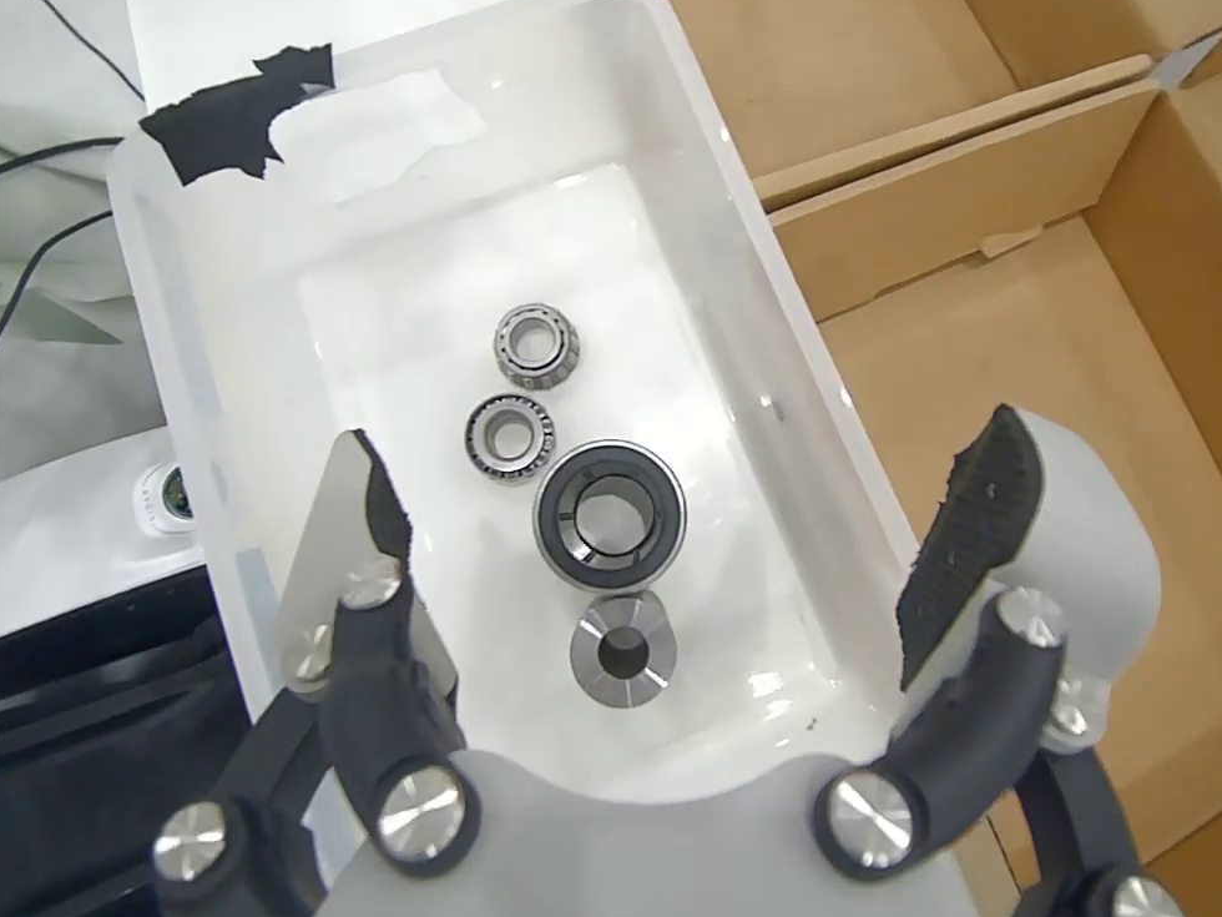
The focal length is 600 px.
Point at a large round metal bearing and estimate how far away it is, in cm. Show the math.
Location: (607, 512)
Endpoints: (534, 517), (685, 517)
Size in the image = 685 - 534 = 151 px
Real size ~ 5.0 cm
Depth = focal length * real size / size in the image = 600 * 5.0 / 151 = 19.9 cm
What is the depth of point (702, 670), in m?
0.256
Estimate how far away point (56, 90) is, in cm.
87.8
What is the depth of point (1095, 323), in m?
0.284
